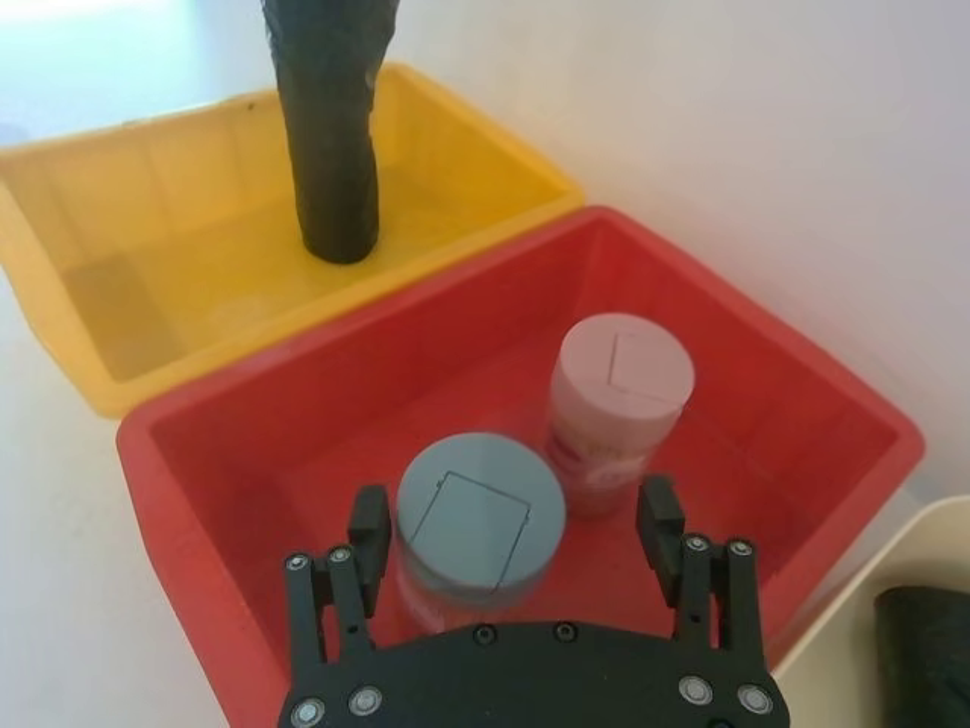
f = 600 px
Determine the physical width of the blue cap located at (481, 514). Roughly 4.7 cm.
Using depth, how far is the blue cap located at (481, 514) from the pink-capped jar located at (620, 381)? roughly 7.3 cm
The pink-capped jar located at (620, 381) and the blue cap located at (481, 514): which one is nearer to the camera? That would be the blue cap.
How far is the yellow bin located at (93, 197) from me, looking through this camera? Roughly 30.4 cm.
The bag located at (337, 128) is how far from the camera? Roughly 27.8 cm.
